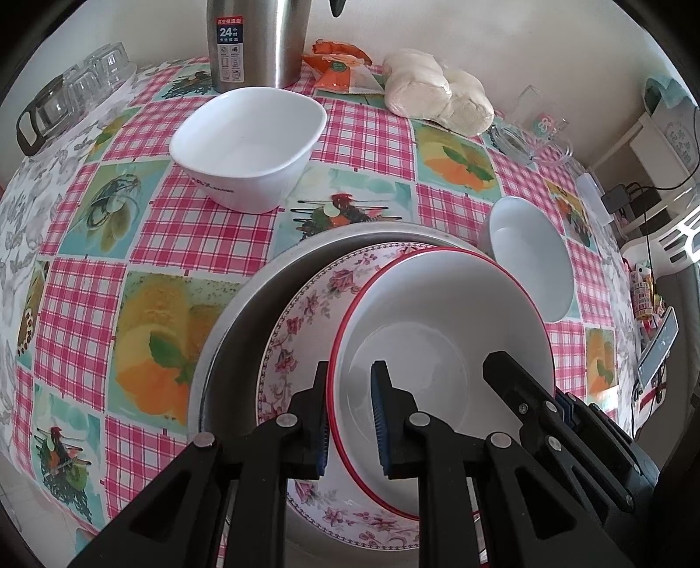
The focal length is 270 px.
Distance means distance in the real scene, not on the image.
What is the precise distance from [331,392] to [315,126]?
0.18m

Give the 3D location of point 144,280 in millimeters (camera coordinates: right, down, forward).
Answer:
(-160, -16, 165)

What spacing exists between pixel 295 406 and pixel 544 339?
0.396 feet

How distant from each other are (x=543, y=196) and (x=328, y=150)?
1.027 feet

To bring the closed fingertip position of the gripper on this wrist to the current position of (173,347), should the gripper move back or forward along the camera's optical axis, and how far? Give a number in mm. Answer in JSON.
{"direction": "forward", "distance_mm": 28}

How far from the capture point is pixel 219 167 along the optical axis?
0.20m

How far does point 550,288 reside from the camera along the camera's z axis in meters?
0.20

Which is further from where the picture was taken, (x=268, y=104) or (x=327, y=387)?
(x=268, y=104)

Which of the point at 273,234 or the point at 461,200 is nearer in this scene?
the point at 273,234

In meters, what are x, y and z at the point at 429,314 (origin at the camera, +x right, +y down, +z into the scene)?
(0.045, 0.008, 0.144)

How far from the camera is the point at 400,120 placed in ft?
0.89

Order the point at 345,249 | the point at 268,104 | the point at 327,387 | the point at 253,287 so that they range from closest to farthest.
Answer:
the point at 327,387, the point at 253,287, the point at 345,249, the point at 268,104

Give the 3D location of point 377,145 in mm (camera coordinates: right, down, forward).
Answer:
(30, -164, 249)

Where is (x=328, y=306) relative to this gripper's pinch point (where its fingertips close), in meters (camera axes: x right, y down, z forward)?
(-0.011, -0.032, 0.012)

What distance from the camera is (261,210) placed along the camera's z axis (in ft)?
0.64

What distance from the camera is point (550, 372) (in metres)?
0.10

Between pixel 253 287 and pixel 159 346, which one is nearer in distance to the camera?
pixel 253 287

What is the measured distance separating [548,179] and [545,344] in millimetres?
392

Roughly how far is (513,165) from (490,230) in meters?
0.24

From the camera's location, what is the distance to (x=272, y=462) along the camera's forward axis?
0.06 metres

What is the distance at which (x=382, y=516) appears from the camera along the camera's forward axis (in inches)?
4.48

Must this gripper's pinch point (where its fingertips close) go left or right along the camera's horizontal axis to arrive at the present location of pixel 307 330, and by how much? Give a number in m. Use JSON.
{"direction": "left", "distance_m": 0.021}

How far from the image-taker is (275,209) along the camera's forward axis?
0.21 meters

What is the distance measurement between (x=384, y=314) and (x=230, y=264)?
0.12m

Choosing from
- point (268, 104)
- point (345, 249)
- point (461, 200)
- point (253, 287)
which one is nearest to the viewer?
point (253, 287)

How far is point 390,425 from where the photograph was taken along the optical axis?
3.05 inches

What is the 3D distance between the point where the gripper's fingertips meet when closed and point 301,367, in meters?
0.02
